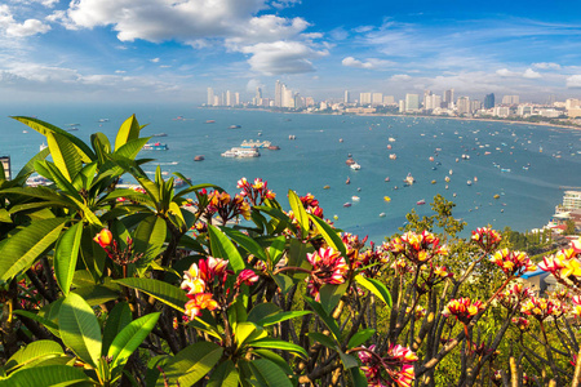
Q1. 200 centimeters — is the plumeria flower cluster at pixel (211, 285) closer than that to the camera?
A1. yes

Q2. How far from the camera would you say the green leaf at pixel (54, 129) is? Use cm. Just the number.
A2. 125.9

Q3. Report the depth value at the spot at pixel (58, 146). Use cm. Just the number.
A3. 120.5

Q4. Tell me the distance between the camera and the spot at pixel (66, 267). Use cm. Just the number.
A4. 99.1

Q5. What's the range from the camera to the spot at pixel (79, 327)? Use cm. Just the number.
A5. 96.3

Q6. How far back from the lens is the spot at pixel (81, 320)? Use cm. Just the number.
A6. 96.6

